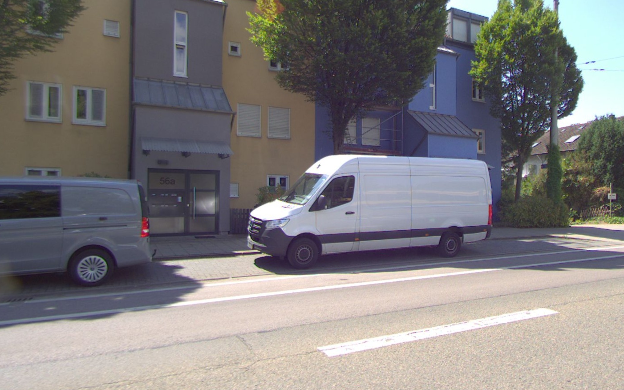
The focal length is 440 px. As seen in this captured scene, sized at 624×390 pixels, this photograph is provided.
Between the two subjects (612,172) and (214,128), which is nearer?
(214,128)

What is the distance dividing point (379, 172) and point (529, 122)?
13.5 metres

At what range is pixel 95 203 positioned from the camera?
28.0ft

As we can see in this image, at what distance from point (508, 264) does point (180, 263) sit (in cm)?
737

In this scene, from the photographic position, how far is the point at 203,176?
48.8 feet

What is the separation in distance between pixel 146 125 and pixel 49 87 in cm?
433

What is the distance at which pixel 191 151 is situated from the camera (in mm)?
14610

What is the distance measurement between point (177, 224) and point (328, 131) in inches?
298

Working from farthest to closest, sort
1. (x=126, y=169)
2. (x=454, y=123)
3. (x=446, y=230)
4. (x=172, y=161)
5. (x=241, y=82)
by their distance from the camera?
1. (x=454, y=123)
2. (x=241, y=82)
3. (x=126, y=169)
4. (x=172, y=161)
5. (x=446, y=230)

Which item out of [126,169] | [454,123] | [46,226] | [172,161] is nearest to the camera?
[46,226]

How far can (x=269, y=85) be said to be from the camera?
18319mm

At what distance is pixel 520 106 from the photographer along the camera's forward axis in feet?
66.6

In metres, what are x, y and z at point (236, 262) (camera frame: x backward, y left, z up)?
(-10.45, 1.74, -1.51)

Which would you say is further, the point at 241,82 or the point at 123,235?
the point at 241,82

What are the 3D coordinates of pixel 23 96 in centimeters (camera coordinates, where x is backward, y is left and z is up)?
(-1509, 922, 306)

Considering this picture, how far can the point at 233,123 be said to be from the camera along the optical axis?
17745 mm

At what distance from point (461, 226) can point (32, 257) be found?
976cm

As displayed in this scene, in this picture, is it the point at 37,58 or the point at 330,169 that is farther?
the point at 37,58

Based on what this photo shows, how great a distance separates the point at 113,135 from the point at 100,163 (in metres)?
1.03

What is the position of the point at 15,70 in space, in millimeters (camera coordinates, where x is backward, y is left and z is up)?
(-14948, 9364, 3825)

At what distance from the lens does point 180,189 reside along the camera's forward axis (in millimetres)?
14549

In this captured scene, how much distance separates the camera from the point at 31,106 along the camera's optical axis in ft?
49.9

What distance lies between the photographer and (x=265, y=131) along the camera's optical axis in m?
18.3
